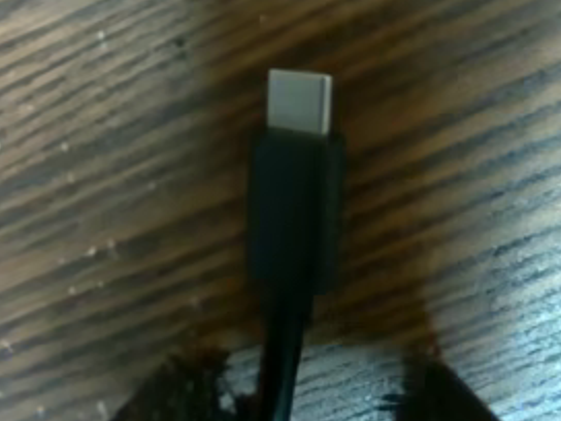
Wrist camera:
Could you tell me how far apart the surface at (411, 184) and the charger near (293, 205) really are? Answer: approx. 1.6 cm
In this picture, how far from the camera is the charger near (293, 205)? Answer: approx. 8.4 cm
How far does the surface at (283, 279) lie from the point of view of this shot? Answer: approx. 8.8 cm
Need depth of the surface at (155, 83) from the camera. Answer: approx. 8.5 cm
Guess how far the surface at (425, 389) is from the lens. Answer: approx. 9.1 cm
